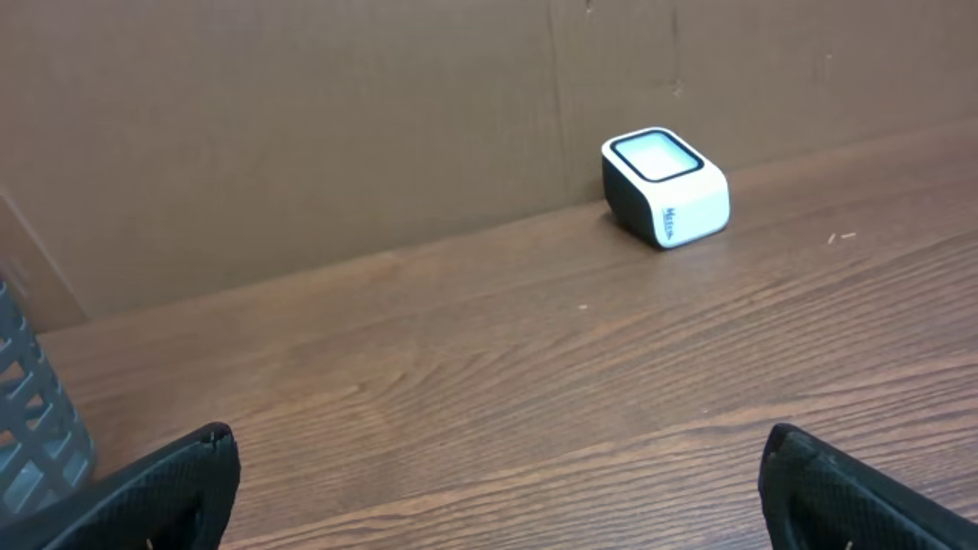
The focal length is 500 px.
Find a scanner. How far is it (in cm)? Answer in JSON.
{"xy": [663, 187], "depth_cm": 48.0}
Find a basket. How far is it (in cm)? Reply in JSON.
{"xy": [31, 420], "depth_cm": 26.5}
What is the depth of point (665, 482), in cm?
27.6
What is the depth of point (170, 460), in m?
0.075
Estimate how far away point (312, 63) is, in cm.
53.7
